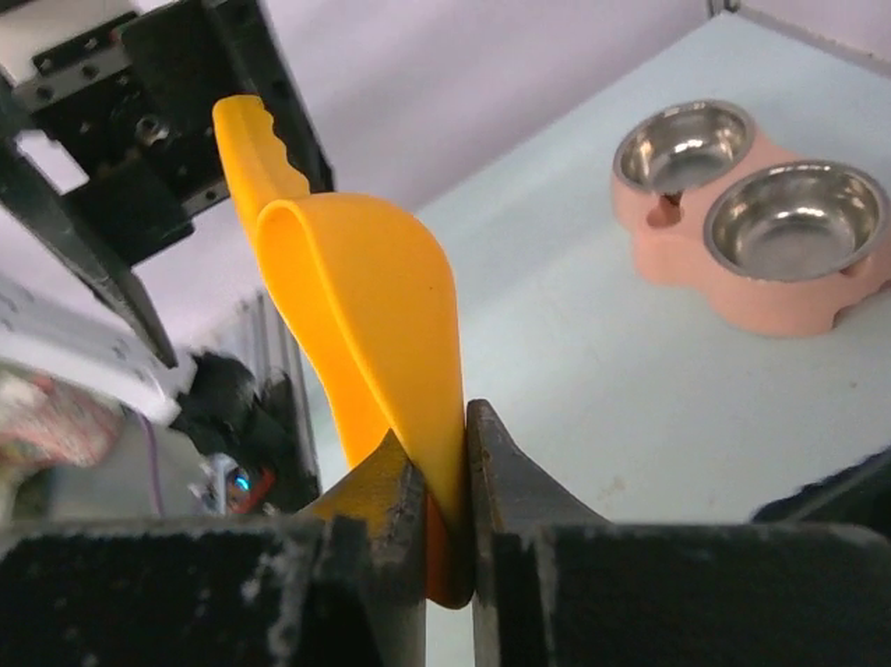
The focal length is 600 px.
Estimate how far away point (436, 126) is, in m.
0.818
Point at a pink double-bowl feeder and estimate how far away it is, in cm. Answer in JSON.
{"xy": [766, 226], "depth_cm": 53.3}
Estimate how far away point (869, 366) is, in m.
0.442
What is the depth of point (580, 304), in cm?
60.9
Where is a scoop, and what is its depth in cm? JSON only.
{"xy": [354, 265], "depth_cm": 12.8}
